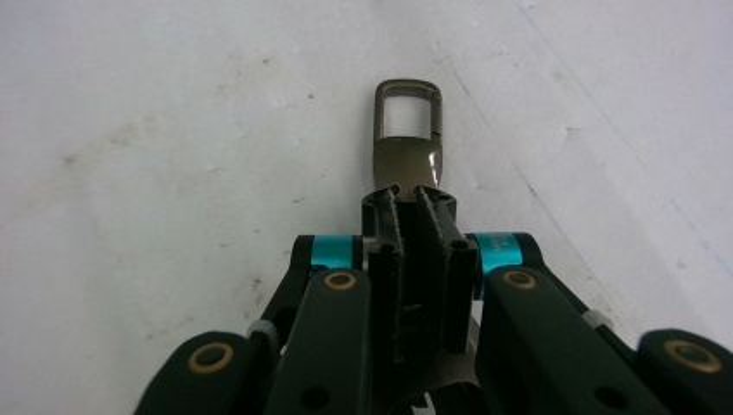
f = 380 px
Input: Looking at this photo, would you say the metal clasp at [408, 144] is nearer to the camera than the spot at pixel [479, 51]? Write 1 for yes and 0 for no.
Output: 1
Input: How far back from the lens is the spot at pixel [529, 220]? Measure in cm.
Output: 11.4 cm
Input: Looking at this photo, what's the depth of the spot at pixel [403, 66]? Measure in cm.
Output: 12.2 cm
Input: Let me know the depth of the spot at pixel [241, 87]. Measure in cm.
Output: 12.0 cm
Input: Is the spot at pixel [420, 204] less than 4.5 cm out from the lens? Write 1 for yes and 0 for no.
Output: 0
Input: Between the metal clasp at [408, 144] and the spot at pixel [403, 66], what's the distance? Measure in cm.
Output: 3.9 cm
